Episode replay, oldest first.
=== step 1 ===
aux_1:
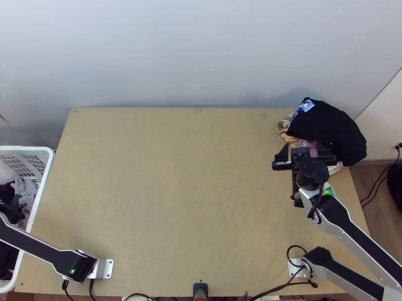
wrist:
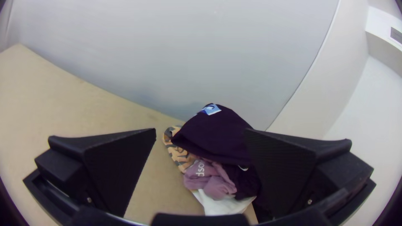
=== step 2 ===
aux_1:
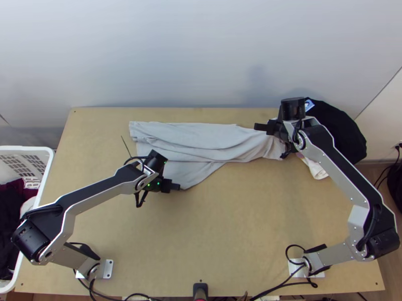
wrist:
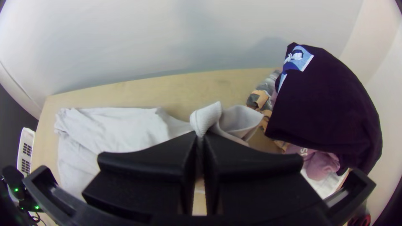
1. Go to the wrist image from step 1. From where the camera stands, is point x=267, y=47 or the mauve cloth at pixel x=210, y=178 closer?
the mauve cloth at pixel x=210, y=178
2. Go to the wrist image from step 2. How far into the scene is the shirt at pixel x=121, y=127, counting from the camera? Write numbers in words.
twelve inches
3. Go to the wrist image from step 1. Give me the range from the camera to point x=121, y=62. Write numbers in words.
seventeen inches
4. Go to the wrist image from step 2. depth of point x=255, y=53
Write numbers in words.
sixteen inches
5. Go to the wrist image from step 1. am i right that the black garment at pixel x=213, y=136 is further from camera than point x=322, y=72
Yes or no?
no
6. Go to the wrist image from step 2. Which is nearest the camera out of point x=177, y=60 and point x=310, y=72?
point x=310, y=72
